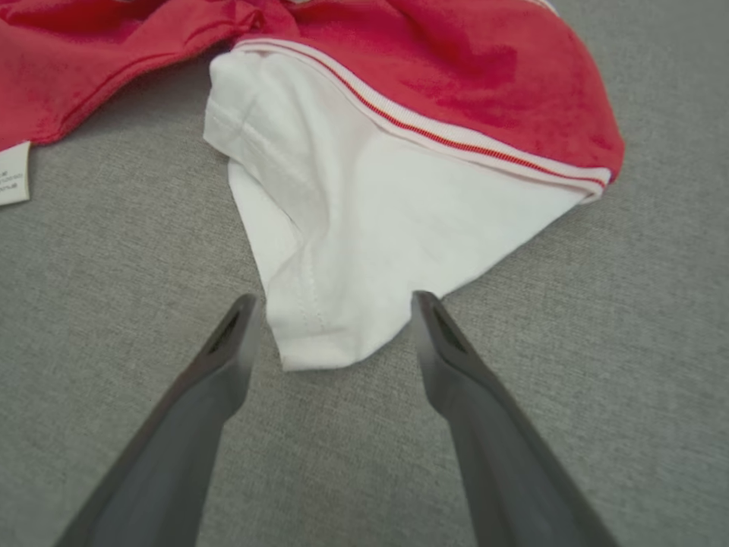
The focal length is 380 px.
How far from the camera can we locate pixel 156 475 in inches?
2.24

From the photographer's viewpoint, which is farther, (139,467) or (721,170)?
(721,170)

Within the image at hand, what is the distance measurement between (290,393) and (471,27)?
16.8cm

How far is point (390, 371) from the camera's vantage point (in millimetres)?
134

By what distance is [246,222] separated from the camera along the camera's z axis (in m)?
0.15

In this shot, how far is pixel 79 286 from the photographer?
0.14 metres

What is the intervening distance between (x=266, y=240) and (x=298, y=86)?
0.06m

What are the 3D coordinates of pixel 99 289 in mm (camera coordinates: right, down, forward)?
(-108, 7, 141)

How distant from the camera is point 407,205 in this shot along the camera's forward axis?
13.9cm

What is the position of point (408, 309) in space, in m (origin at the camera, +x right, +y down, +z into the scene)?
(0.015, 0.012, 0.130)

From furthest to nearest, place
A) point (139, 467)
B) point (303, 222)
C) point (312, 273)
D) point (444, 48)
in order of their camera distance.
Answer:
point (444, 48) → point (303, 222) → point (312, 273) → point (139, 467)

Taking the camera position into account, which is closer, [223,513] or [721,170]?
[223,513]

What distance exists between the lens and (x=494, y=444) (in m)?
0.07

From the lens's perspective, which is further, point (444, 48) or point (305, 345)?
point (444, 48)

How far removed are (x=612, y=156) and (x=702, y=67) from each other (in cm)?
12.2

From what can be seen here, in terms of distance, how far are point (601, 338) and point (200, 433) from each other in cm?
13.7

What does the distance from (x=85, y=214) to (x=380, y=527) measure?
170 mm

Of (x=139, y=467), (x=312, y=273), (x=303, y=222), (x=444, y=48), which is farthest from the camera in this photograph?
(x=444, y=48)

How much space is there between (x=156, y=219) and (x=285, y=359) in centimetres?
8.6

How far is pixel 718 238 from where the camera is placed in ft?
0.53

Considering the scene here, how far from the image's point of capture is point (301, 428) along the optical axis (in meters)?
0.13

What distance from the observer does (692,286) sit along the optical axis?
0.502ft

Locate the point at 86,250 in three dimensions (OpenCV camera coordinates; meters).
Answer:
(-0.118, -0.010, 0.146)
